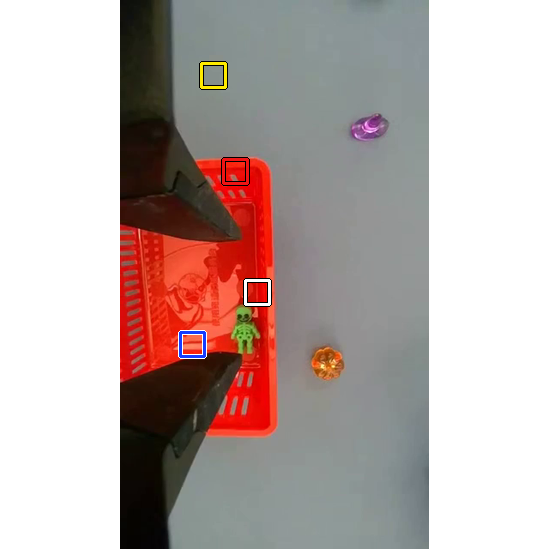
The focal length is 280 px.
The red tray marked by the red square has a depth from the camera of 14.3 cm.
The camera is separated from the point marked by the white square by 20.0 cm.
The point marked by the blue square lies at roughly 21.0 cm from the camera.
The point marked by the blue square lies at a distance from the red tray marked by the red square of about 13.2 cm.
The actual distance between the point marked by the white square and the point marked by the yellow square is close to 15.1 cm.
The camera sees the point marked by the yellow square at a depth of 18.7 cm.
